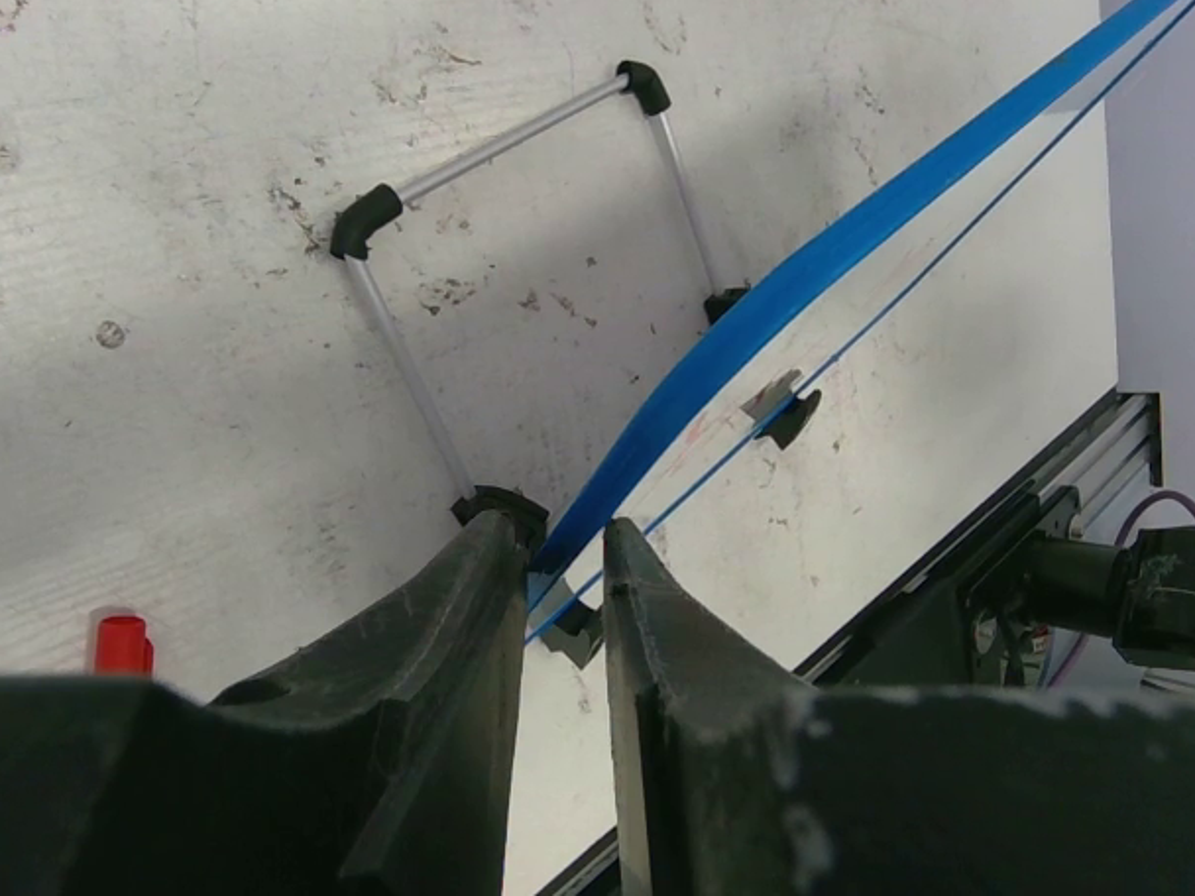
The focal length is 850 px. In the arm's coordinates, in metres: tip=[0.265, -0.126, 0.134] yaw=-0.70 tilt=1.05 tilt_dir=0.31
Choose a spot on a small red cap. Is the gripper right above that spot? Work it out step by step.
Small red cap: at (120, 639)
Spot straight below the gripper: (271, 474)
Offset right in the picture ≈ -0.042 m
Offset up in the picture ≈ -0.040 m
Picture right, in the arm's axes = (cos(yaw), sin(yaw)) = (cos(-0.70), sin(-0.70)) = (0.765, -0.644)
Picture up, in the arm's axes = (-sin(yaw), cos(yaw)) = (0.644, 0.765)
Move = offset right * picture right + offset up * picture up = -0.042 * (0.765, -0.644) + (-0.040) * (0.644, 0.765) = (-0.058, -0.004) m
New position = tip + move = (0.265, -0.126) + (-0.058, -0.004) = (0.207, -0.130) m
Distance to move = sqrt((-0.058)^2 + (-0.004)^2) = 0.058 m
Lined up (within 0.02 m)? 0.058 >= 0.02, so no
